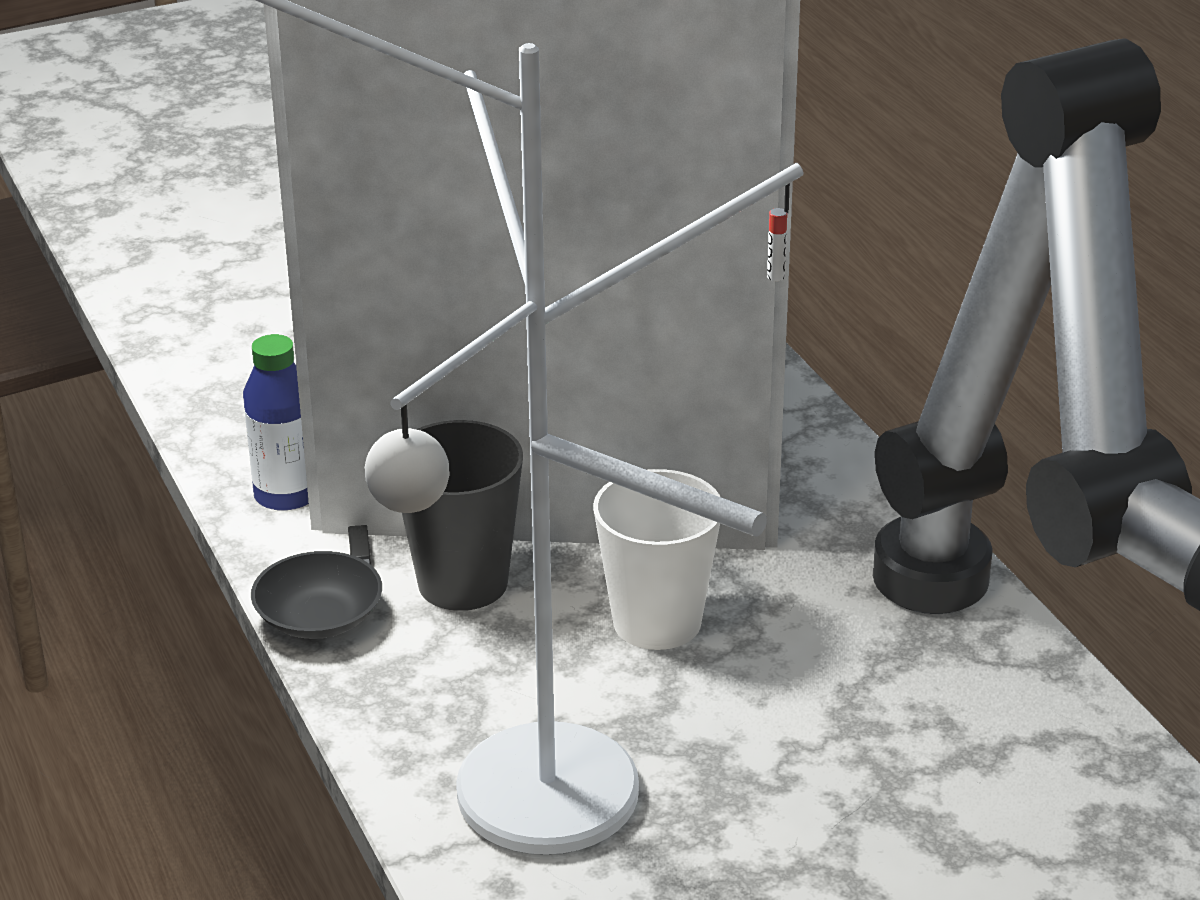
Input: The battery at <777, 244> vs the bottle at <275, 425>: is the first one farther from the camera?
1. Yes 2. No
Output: 2.
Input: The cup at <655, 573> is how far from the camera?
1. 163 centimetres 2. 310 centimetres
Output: 1.
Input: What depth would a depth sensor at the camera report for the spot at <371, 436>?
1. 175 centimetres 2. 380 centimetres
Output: 1.
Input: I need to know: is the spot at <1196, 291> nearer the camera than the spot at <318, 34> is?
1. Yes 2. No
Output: 2.
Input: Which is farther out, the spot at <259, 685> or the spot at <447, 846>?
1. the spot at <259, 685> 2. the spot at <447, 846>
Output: 1.
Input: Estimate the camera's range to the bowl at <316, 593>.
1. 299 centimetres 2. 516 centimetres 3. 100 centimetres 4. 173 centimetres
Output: 4.
